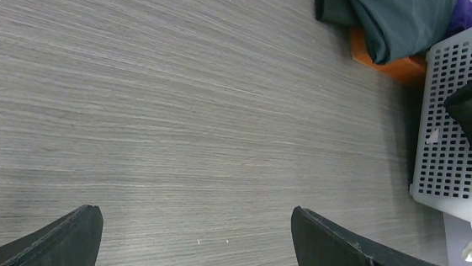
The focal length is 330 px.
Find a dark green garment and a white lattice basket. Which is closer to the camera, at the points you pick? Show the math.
Dark green garment: pixel (401, 7), depth: about 45.5 cm
White lattice basket: pixel (441, 186), depth: about 53.0 cm
Compare the depths: 45.5 < 53.0
Answer: dark green garment
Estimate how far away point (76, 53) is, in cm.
25.4
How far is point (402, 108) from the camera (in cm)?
61.6
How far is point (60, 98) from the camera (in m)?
0.243
